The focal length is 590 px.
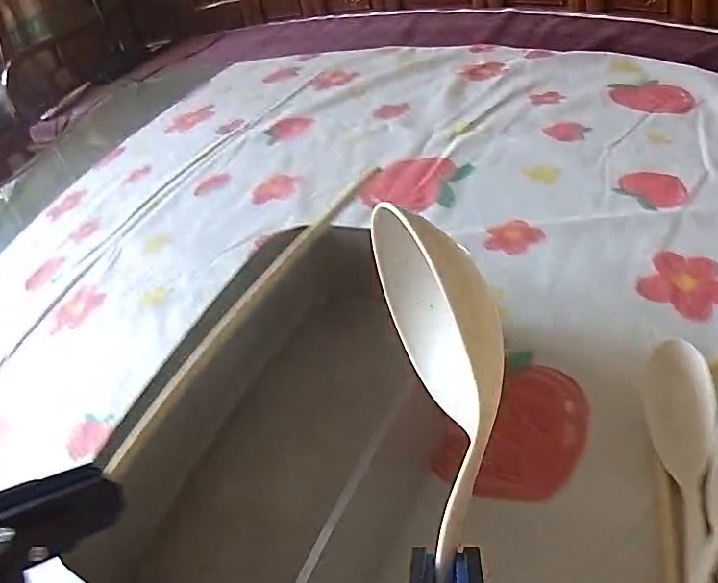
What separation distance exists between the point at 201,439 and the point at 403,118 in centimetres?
35.0

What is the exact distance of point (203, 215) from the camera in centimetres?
48.0

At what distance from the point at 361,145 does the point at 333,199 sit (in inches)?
3.26

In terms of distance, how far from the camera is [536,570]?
0.652 feet

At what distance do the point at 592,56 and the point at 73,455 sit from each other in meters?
0.592

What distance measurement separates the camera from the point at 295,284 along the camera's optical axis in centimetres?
32.9

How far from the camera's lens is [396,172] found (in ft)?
1.463

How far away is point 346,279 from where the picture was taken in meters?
0.328

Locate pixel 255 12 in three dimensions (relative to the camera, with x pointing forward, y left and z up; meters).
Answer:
(1.559, 0.314, 0.811)

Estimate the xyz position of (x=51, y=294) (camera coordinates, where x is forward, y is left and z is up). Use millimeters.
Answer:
(470, 268, 10)

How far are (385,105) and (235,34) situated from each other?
1179 millimetres

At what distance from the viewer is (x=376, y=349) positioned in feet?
1.010

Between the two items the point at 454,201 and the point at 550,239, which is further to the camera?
the point at 454,201

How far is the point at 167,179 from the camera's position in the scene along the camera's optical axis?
1.851 feet

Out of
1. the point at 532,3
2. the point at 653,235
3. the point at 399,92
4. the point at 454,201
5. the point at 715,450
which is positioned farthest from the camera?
the point at 532,3

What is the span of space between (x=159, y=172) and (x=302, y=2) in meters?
1.094

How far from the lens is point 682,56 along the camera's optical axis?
0.810 metres

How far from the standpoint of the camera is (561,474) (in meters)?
0.227

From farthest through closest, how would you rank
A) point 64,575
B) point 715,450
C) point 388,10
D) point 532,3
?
point 388,10 > point 532,3 > point 64,575 > point 715,450

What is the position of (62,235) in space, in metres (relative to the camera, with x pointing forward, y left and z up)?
(0.557, 0.304, 0.071)

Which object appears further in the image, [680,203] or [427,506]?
[680,203]

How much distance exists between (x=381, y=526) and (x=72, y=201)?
0.566 m

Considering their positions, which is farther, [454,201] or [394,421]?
[454,201]
